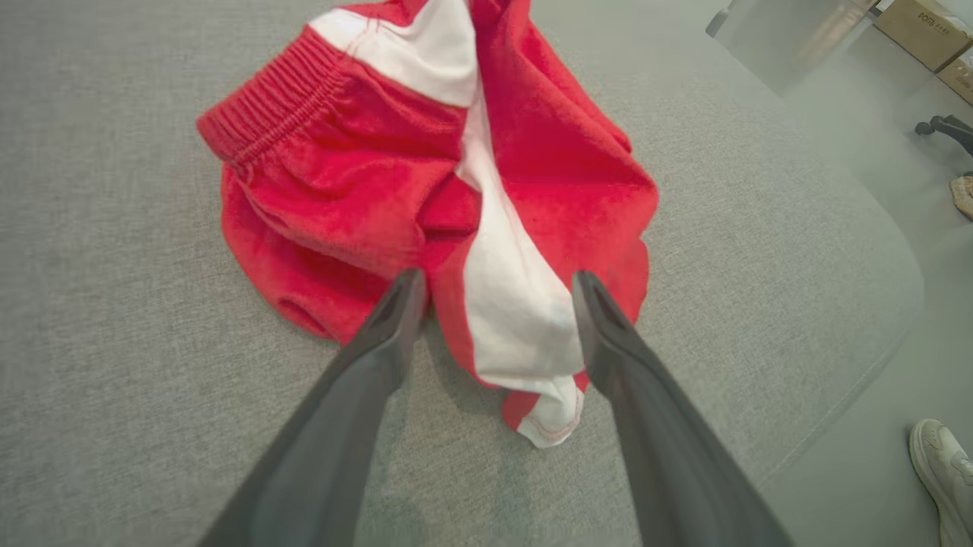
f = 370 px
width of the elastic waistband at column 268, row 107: 19 millimetres
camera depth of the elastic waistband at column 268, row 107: 110 millimetres
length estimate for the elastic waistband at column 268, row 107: 50 millimetres
